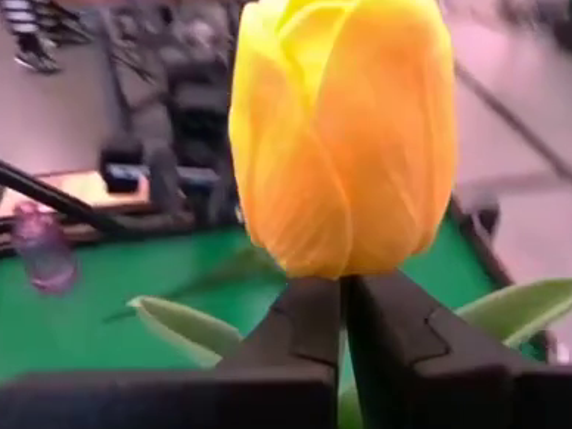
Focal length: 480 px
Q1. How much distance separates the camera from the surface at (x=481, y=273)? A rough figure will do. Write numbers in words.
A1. sixty-eight centimetres

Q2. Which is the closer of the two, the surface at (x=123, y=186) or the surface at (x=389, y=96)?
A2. the surface at (x=389, y=96)

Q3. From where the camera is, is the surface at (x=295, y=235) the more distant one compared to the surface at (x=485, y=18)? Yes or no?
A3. no

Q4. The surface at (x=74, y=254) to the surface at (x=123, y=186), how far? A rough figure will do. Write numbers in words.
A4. twenty-seven centimetres

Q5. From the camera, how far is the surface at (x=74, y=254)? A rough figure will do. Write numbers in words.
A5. seventy centimetres

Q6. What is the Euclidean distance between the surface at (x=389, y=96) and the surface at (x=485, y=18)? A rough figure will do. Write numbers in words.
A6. four hundred twenty-four centimetres

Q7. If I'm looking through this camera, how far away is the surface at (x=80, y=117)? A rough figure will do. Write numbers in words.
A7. two hundred fifty-three centimetres

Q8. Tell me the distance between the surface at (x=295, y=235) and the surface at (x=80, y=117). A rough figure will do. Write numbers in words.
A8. two hundred seventy-three centimetres

